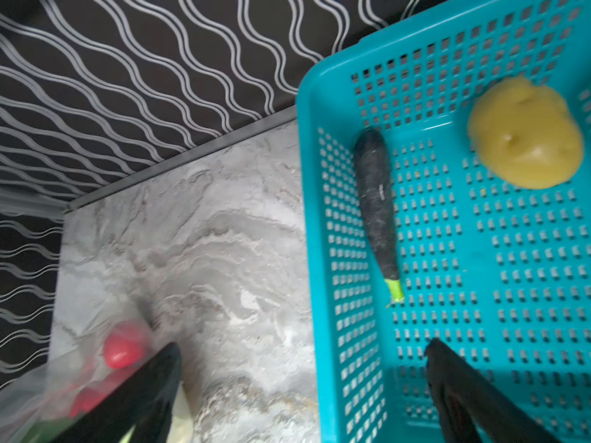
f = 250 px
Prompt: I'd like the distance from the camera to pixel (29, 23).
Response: 25 cm.

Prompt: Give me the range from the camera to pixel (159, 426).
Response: 8 cm.

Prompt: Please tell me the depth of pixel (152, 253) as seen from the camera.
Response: 42 cm.

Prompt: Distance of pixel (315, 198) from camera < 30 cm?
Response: Yes.

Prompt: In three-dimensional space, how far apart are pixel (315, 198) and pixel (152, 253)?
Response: 35 cm.

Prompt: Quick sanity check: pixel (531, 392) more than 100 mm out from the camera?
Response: Yes.

